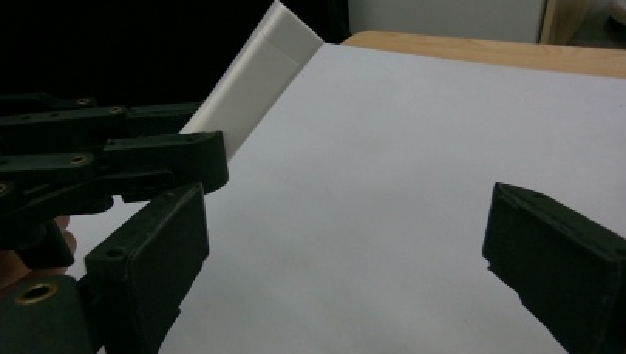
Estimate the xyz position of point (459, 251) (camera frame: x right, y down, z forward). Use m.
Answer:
(0.091, 0.046, 0.208)

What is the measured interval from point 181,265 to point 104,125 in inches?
3.97

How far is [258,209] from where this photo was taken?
0.282 metres

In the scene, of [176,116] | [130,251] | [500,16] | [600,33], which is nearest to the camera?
[130,251]

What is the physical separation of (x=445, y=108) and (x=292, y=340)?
0.244m

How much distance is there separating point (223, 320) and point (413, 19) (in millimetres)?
1592

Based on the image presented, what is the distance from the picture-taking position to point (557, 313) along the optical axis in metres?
0.073

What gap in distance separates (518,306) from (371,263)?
0.272ft

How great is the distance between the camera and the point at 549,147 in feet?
0.822

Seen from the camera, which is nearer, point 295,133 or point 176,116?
point 176,116

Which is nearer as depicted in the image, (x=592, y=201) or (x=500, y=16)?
(x=592, y=201)

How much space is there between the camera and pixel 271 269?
0.234 meters

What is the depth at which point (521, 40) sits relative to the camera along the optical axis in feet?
4.113

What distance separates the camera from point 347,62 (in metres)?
0.444

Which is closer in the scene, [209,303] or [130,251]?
[130,251]

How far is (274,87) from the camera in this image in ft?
0.406

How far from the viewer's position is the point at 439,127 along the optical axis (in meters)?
0.300

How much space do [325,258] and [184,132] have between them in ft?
0.442

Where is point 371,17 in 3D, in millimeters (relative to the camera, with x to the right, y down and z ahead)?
(288, -781, 1637)

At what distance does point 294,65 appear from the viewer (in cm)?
12.0

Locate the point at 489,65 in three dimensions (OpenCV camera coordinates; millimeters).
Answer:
(187, -118, 353)

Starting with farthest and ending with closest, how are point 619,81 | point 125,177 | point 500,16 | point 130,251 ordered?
point 500,16 → point 619,81 → point 125,177 → point 130,251

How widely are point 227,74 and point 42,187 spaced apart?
0.071 m
